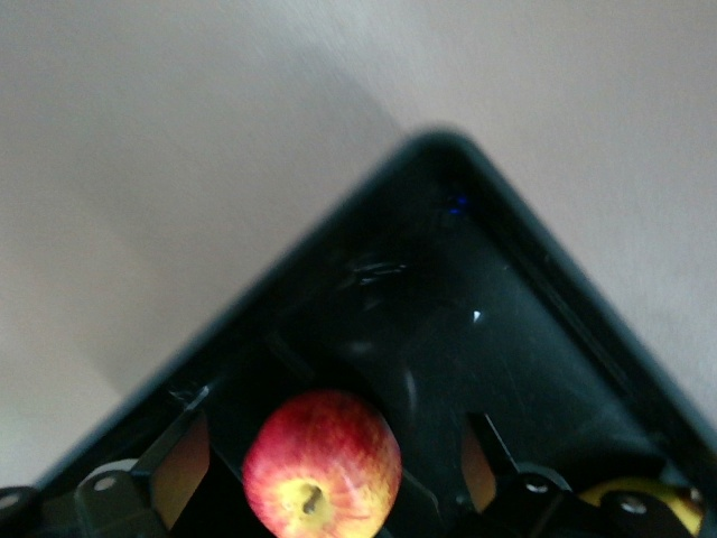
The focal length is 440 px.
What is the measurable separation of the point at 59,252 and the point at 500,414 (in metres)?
0.289

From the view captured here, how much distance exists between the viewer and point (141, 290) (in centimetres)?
27.1

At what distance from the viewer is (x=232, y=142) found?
24.0cm

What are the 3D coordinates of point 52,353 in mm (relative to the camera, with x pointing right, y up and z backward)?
(-214, -55, -298)

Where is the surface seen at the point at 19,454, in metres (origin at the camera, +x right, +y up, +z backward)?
(-0.256, -0.135, -0.322)

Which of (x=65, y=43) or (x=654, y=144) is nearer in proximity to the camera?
(x=654, y=144)

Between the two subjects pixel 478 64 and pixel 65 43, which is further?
pixel 65 43

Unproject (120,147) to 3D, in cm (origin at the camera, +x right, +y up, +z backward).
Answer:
(-14.4, 7.6, -25.7)

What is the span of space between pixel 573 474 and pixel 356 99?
8.86 inches

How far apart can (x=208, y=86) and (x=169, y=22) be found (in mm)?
41

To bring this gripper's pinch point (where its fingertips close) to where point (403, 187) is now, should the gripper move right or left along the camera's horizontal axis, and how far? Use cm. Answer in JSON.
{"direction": "right", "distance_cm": 2.5}

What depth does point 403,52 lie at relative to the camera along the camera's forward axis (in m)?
0.212

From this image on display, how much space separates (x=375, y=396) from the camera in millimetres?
245

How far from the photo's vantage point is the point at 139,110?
250mm

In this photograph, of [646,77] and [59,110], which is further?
[59,110]

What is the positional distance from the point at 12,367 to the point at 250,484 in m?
0.231

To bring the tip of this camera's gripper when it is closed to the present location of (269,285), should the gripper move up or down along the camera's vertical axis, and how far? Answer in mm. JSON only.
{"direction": "up", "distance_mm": 59}

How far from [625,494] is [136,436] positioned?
0.206 meters

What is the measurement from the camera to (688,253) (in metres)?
0.197

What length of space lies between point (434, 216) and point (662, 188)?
0.103 meters

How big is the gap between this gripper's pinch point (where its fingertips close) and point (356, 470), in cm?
3.2

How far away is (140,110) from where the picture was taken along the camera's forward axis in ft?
0.821

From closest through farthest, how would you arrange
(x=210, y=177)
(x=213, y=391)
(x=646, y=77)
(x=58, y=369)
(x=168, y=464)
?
(x=168, y=464), (x=646, y=77), (x=210, y=177), (x=213, y=391), (x=58, y=369)

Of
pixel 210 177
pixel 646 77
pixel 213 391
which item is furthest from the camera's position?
pixel 213 391

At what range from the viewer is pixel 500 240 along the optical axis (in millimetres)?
215

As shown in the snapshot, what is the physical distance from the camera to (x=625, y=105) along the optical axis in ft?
0.634

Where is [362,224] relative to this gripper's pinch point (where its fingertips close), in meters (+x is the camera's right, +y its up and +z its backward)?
(0.010, 0.082, -0.009)
